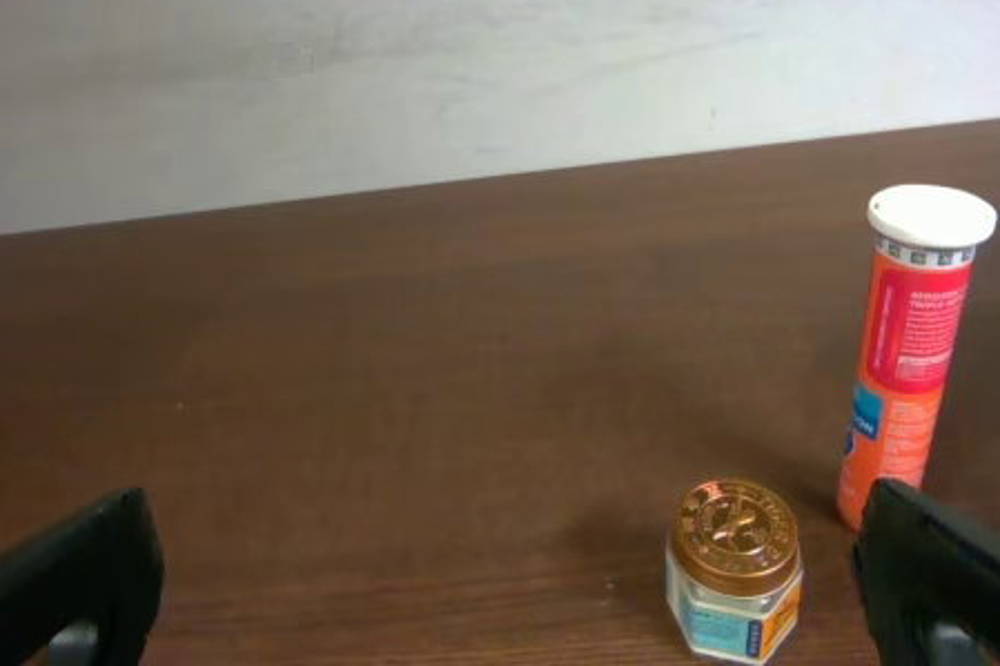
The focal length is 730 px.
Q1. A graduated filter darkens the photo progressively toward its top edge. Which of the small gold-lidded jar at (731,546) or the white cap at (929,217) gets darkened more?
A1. The white cap.

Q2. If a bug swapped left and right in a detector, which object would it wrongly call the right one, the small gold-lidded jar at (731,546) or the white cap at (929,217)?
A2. The small gold-lidded jar.

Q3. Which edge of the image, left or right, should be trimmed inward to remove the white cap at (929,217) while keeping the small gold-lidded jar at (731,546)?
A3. Right.

